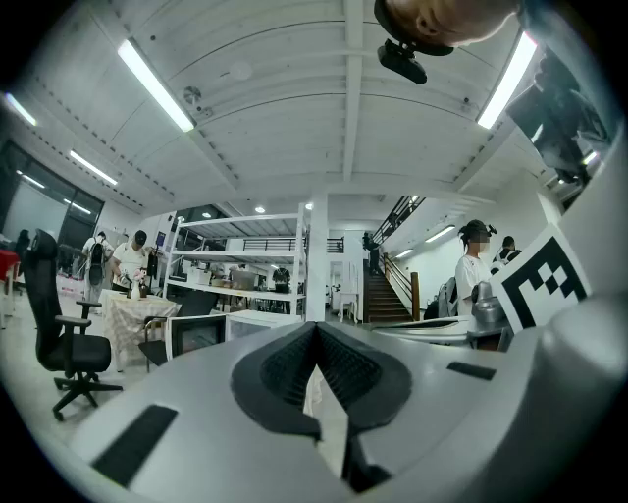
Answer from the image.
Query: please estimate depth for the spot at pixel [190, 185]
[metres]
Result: 2.254 m
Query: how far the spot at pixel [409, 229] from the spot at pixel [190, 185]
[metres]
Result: 5.555 m
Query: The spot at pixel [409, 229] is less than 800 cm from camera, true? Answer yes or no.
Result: yes
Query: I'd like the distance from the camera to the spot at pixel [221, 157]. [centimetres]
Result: 177.0 cm
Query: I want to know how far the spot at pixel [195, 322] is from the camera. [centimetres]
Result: 56.1 cm
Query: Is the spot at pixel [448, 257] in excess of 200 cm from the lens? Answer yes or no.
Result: yes
